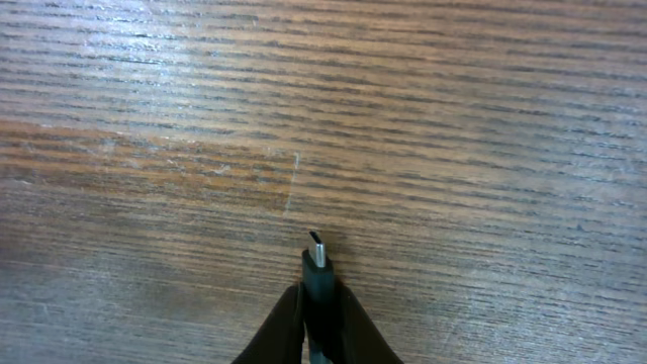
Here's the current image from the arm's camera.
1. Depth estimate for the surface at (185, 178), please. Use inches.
The distance between the lens and the surface at (185, 178) is 3.4 inches.
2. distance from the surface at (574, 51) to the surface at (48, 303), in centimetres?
Going straight from the surface at (574, 51) to the surface at (48, 303) covers 16.1 centimetres.
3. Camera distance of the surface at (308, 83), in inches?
Measured from the camera, the surface at (308, 83) is 3.1 inches away.
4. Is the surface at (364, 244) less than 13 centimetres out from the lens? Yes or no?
Yes
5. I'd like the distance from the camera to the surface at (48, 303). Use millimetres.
Relative to the camera, the surface at (48, 303) sits at a depth of 103 millimetres.
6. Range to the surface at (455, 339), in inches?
Looking through the camera, the surface at (455, 339) is about 3.8 inches away.
